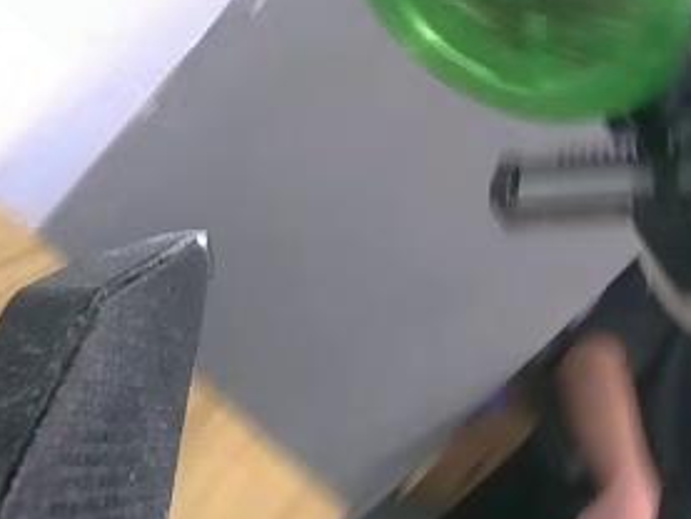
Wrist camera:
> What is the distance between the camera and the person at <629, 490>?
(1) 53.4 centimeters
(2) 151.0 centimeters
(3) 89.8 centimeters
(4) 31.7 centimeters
3
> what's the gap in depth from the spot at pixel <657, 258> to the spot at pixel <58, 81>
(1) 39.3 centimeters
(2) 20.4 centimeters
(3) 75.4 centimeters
1
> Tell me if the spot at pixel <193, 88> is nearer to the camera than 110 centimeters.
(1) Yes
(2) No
1
